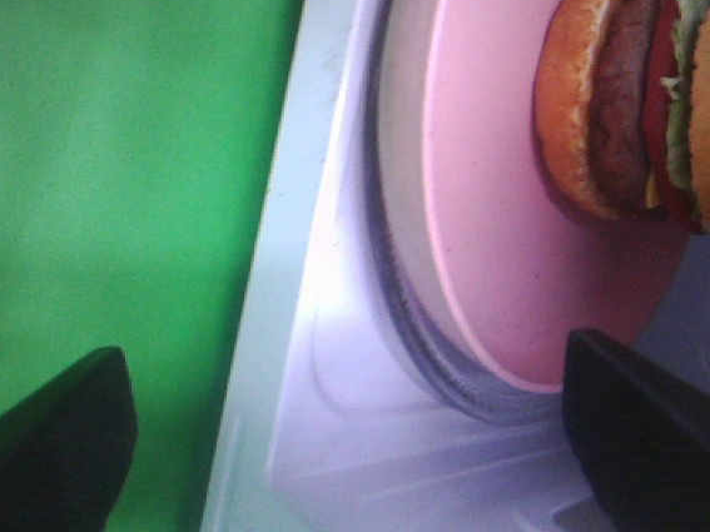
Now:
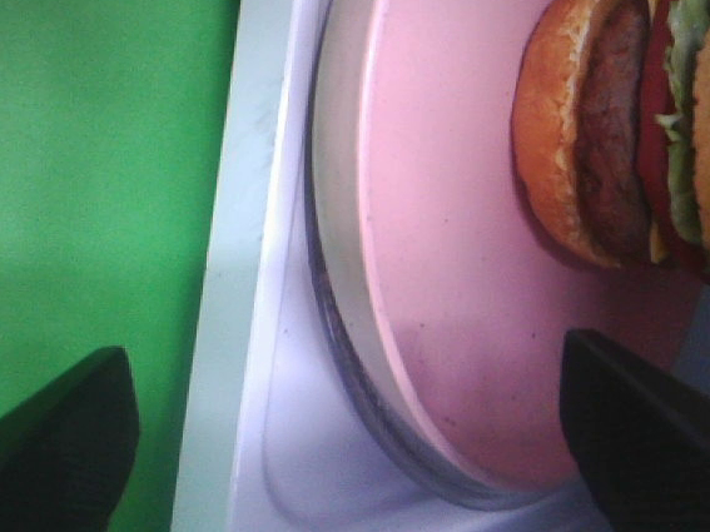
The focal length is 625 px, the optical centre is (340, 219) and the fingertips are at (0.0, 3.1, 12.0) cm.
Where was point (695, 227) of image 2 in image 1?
[686, 174]
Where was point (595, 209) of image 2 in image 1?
[602, 159]
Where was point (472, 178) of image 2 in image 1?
[498, 129]
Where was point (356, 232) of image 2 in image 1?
[418, 143]
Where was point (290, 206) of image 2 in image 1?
[349, 137]
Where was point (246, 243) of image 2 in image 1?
[308, 167]
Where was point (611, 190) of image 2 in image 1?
[618, 142]
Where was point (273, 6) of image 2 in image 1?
out of view
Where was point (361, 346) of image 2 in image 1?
[407, 248]
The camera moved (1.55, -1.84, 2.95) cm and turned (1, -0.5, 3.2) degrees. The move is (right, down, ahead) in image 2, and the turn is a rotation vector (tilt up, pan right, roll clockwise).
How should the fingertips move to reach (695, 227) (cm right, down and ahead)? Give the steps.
Same point in image 1: (686, 174)
Lens distortion: small
With the camera's turn undone = (686, 174) rotated by (-1, 0.5, -3.2) degrees = (690, 165)
Parallax in y = 165 − 227 = -62 px
Pixels from centre = 165 − 219 = -54 px
Depth = (focal length × move down − pixels from centre × move ahead) ÷ parallax = (625 × (-1.84) − (-54) × 2.95) ÷ (-62) = (-1150 − (-159.3)) ÷ (-62) = -990.7 ÷ (-62) = 16.0 cm
Right of the camera = (x − centre x) × depth ÷ focal length = (695 − 340) × 16.0 ÷ 625 = 9.1 cm
Down from the camera = (y − centre y) × depth ÷ focal length = (227 − 219) × 16.0 ÷ 625 = 0.2 cm
Offset = (right, down, depth) − fingertips = (9.1, 0.2, 16.0) − (0.0, 3.1, 12.0) = (9.1, -2.9, 4.0) cm
If I closed now, would that point be between the fingertips? no
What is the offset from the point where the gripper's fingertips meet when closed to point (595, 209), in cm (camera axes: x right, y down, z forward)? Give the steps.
Same point in image 1: (602, 159)
Lens distortion: small
With the camera's turn undone = (602, 159) rotated by (-1, 0.5, -3.2) degrees = (605, 155)
Parallax in y = 155 − 209 = -54 px
Pixels from centre = 155 − 219 = -64 px
Depth = (focal length × move down − pixels from centre × move ahead) ÷ parallax = (625 × (-1.84) − (-64) × 2.95) ÷ (-54) = (-1150 − (-188.8)) ÷ (-54) = -961.2 ÷ (-54) = 17.8 cm
Right of the camera = (x − centre x) × depth ÷ focal length = (595 − 340) × 17.8 ÷ 625 = 7.3 cm
Down from the camera = (y − centre y) × depth ÷ focal length = (209 − 219) × 17.8 ÷ 625 = -0.3 cm
Offset = (right, down, depth) − fingertips = (7.3, -0.3, 17.8) − (0.0, 3.1, 12.0) = (7.3, -3.4, 5.8) cm
If I closed now, would that point be between the fingertips? no
